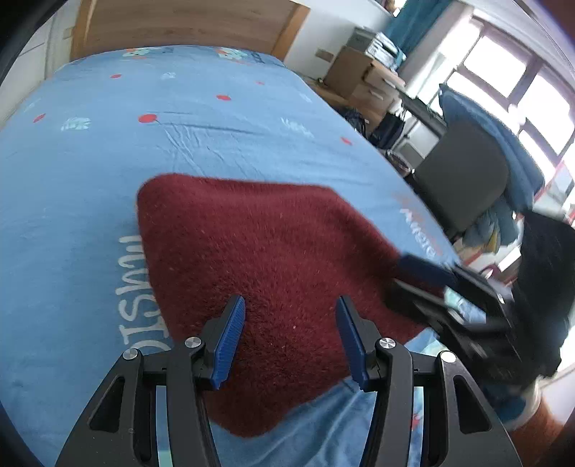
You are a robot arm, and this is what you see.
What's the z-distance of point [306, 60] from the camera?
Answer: That's 136.0 centimetres.
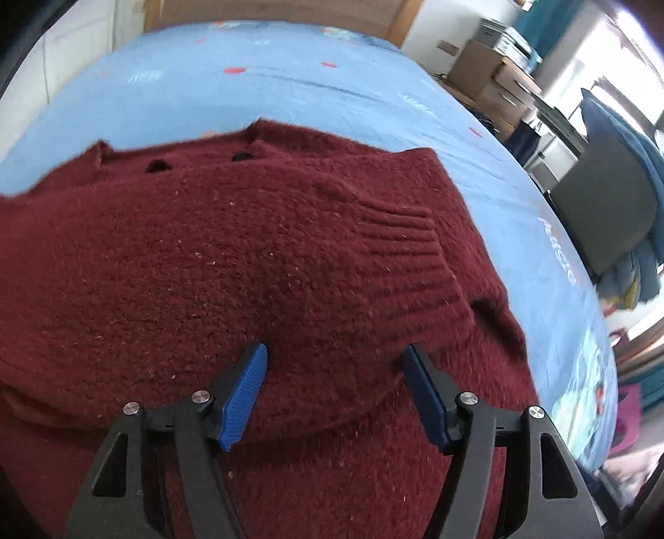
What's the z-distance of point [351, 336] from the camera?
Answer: That's 11.9 centimetres.
